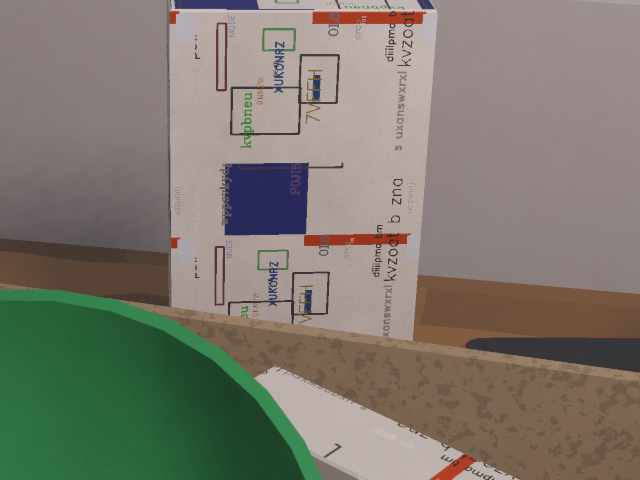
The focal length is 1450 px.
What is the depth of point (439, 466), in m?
0.388
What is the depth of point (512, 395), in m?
0.452
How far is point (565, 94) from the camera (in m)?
0.734
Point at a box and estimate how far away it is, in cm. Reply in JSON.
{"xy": [299, 159], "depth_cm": 47.3}
